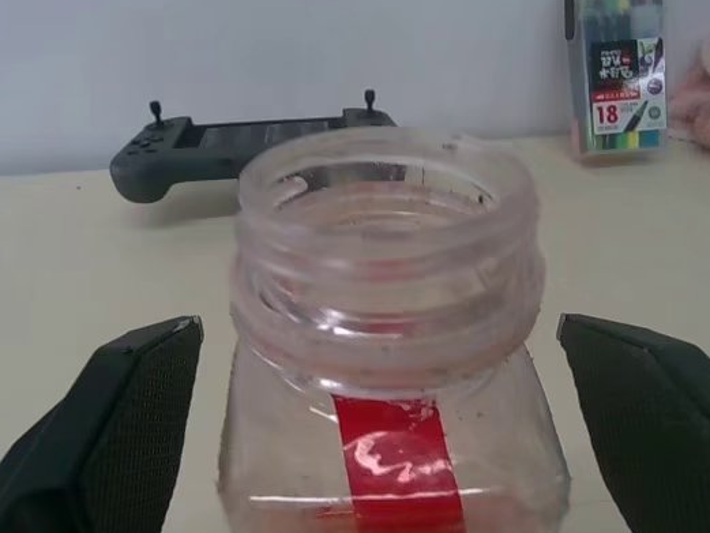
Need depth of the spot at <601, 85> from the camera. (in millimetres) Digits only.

448

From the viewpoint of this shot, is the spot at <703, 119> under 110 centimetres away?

yes

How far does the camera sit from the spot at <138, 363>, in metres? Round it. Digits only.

0.07

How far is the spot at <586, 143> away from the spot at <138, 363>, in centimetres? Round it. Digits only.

46

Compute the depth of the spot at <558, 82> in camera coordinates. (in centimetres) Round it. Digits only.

52

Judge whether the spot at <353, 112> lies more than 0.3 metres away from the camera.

yes

